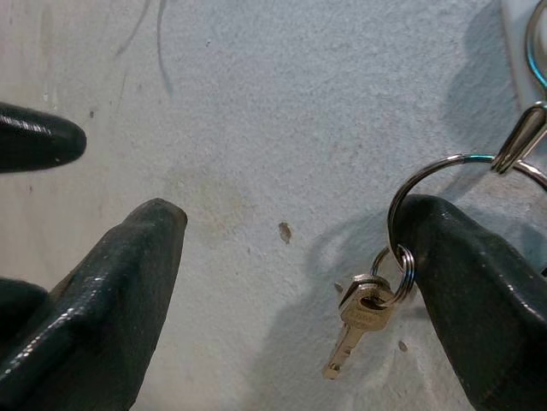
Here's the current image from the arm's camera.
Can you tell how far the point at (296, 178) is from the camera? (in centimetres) 14.3
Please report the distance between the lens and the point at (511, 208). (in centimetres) 9.1
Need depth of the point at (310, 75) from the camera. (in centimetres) 13.4
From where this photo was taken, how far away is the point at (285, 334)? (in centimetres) 15.4
